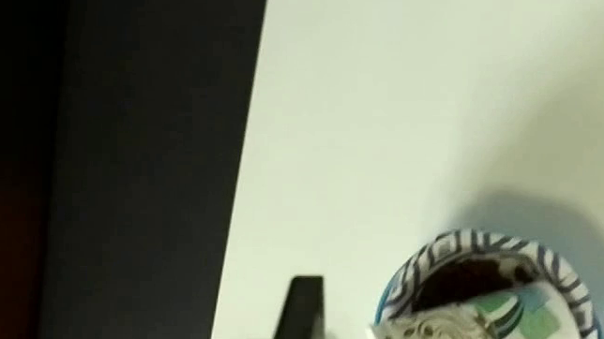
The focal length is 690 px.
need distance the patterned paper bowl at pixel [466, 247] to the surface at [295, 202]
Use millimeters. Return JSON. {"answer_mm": 206}
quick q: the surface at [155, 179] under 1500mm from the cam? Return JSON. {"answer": true}
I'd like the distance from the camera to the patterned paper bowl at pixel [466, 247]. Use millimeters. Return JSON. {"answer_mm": 478}
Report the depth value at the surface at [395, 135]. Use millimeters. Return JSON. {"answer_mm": 592}
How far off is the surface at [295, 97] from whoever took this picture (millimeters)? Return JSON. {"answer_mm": 640}
